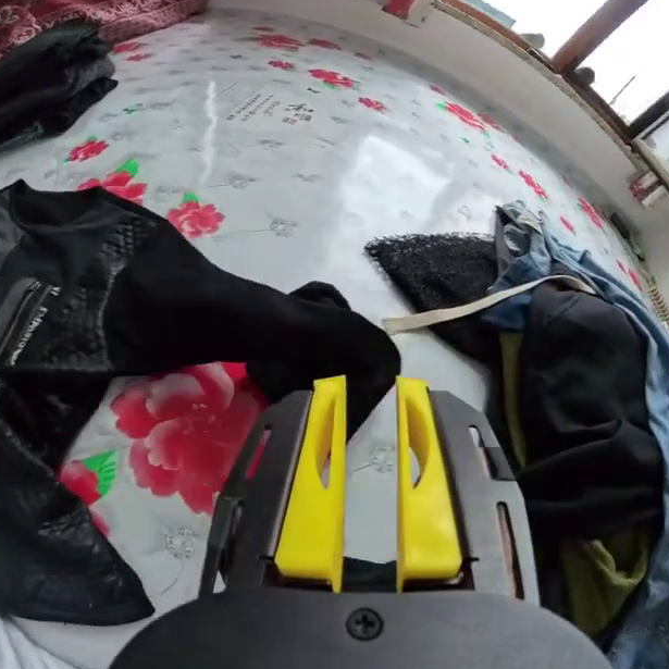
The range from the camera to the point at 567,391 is 34.1 centimetres.
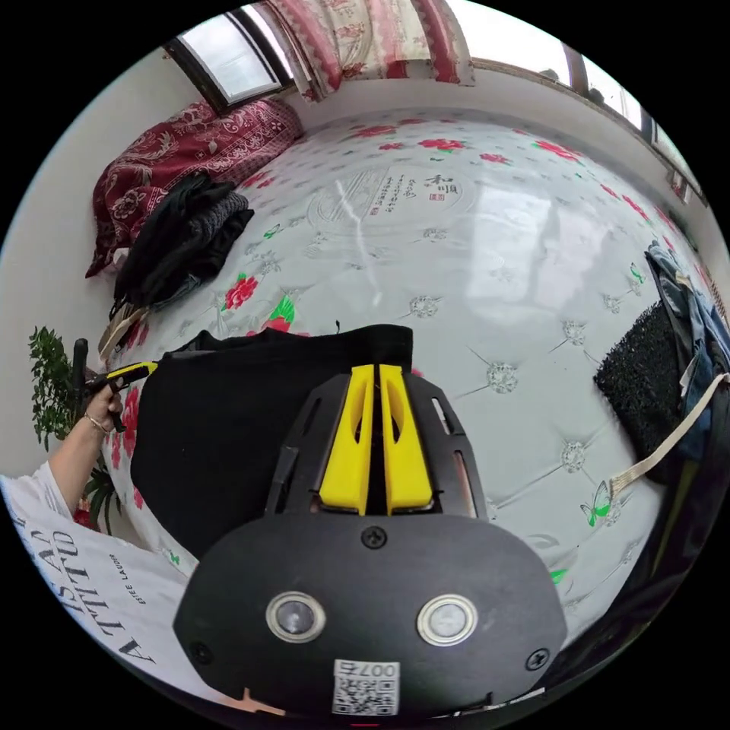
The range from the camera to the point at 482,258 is 25.5 centimetres.
